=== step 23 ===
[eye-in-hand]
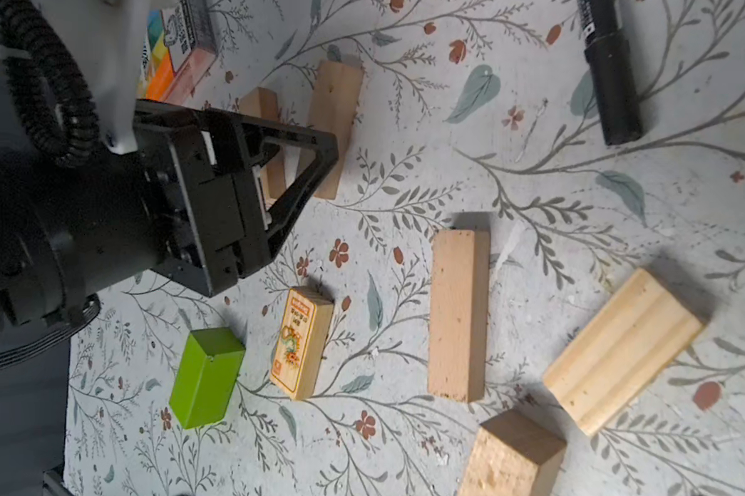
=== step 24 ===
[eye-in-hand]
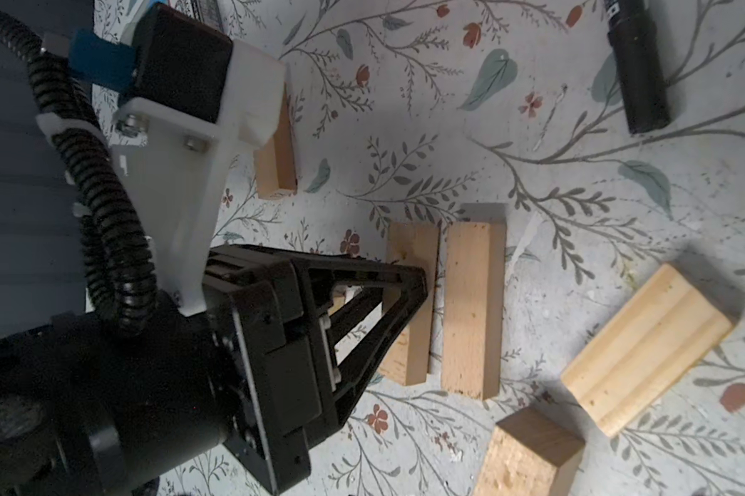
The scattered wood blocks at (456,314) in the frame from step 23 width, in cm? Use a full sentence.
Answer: In reality, the scattered wood blocks at (456,314) in the frame from step 23 is 2.8 cm wide.
